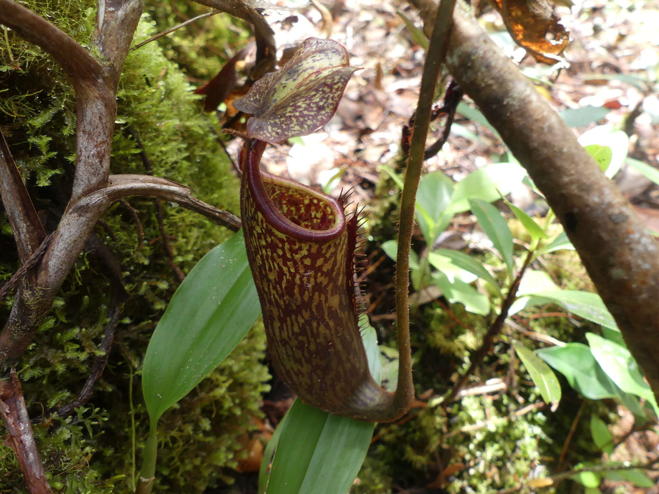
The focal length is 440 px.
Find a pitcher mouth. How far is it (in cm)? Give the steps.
Pixel: (277, 213)
Edges: (244, 164), (336, 238)
Span in pixels = √((336 - 244)² + (238 - 164)²) = 118 px
Actual span ≈ 5.1 cm
Distance from the camera = focal length × actual span / span in pixels = 440 × 5.1 / 118 = 19.0 cm
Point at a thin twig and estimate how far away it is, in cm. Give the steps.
Pixel: (489, 333)
Edges: (445, 407), (533, 251)
Span in pixels = √((533 - 445)² + (407 - 251)²) = 179 px
Actual span ≈ 12.9 cm
Distance from the camera = focal length × actual span / span in pixels = 440 × 12.9 / 179 = 31.7 cm
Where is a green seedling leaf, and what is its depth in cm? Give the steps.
Pixel: (199, 325)
Edges: (149, 417), (242, 232)
Span in pixels = √((242 - 149)² + (417 - 232)²) = 207 px
Actual span ≈ 10.2 cm
Distance from the camera = focal length × actual span / span in pixels = 440 × 10.2 / 207 = 21.7 cm
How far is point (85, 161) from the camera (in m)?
0.191
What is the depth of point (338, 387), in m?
0.222
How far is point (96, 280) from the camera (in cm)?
24.2
